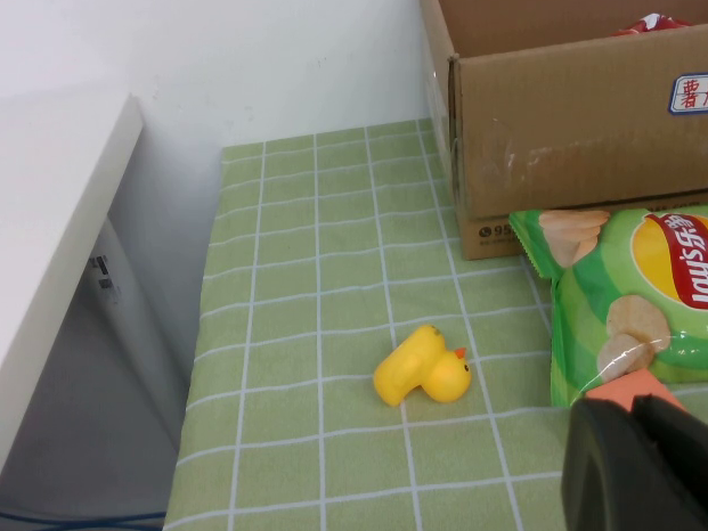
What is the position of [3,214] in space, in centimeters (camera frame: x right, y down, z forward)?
(-19.5, -2.8, 38.4)

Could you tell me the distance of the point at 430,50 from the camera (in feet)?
1.313

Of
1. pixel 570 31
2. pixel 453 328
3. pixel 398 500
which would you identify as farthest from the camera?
pixel 570 31

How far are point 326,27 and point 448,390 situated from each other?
274 millimetres

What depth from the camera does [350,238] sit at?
0.415 metres

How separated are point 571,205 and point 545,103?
6.3cm

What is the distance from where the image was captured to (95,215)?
0.401 m

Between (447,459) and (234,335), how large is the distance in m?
0.135

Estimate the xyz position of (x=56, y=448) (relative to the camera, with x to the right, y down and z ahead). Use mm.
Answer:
(-299, 184, 692)

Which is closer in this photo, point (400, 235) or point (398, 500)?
point (398, 500)

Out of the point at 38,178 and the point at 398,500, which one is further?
the point at 38,178

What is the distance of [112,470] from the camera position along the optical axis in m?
0.720

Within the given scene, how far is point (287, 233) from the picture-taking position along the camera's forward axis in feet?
1.405

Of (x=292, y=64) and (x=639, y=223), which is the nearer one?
(x=639, y=223)

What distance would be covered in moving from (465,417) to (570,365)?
5.1 cm

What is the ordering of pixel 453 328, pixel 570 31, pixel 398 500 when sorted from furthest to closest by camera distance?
pixel 570 31 > pixel 453 328 > pixel 398 500

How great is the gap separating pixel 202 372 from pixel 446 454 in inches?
5.22

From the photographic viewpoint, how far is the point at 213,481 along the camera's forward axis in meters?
0.298

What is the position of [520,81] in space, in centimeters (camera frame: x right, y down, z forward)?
(7.5, -8.3, 30.9)

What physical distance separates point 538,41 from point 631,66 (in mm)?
186

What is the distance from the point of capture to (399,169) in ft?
1.526

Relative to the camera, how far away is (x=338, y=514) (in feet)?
0.913

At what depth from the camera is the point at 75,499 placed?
2.467 feet
